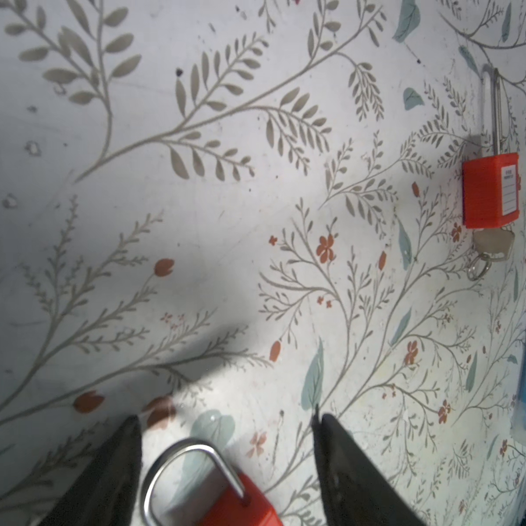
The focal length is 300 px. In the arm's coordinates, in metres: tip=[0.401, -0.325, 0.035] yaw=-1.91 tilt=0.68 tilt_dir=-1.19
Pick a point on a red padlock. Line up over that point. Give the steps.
Red padlock: pixel (240, 506)
Spot straight below the gripper: (199, 408)
Gap right in the picture: about 0.014 m
Gap up in the picture: about -0.036 m
Picture right, in the arm's axes = (cos(yaw), sin(yaw)) = (cos(-1.91), sin(-1.91)) = (-0.333, -0.943)
Picture up, in the arm's axes = (-sin(yaw), cos(yaw)) = (0.943, -0.333)
Move = gap right * picture right + gap up * picture up = 0.014 * (-0.333, -0.943) + (-0.036) * (0.943, -0.333) = (-0.039, -0.001) m
Goal = tip + move = (0.401, -0.325) + (-0.039, -0.001) = (0.362, -0.326) m
Distance to move = sqrt((-0.039)^2 + (-0.001)^2) = 0.039 m
Lined up before the move (within 0.02 m)? 0.039 >= 0.02, so no
